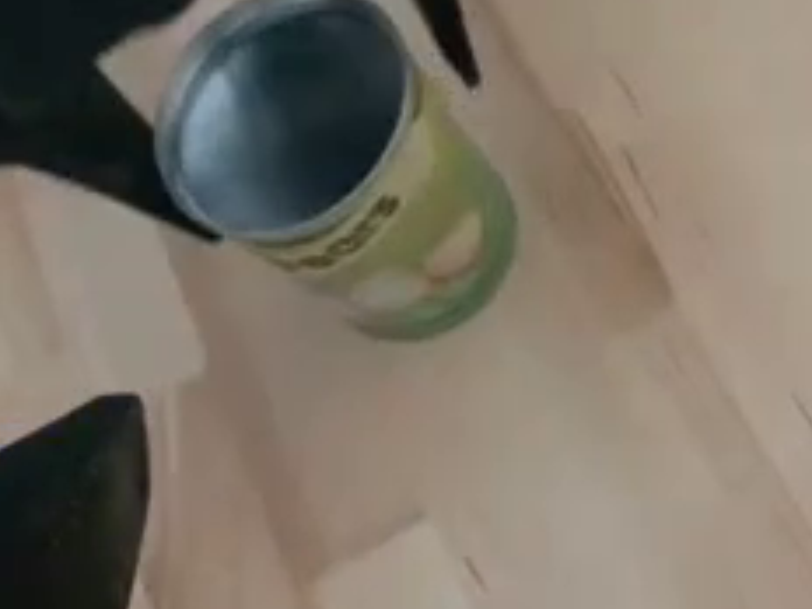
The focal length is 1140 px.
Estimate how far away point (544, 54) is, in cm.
36.8
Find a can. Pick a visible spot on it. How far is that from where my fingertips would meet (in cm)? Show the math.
Where the fingertips would meet: pixel (535, 438), depth ≈ 10.9 cm
Can: pixel (330, 169), depth ≈ 27.2 cm
Forward = object depth - fingertip depth = 27.2 - 10.9 = 16.3 cm
Right of the fingertips ≈ -3.3 cm
Down from the fingertips ≈ -3.6 cm
Distance = sqrt(forward^2 + right^2 + down^2) = sqrt(16.3^2 + (-3.3)^2 + (-3.6)^2) = 17.0 cm
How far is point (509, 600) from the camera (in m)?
0.315
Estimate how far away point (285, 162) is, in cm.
27.5
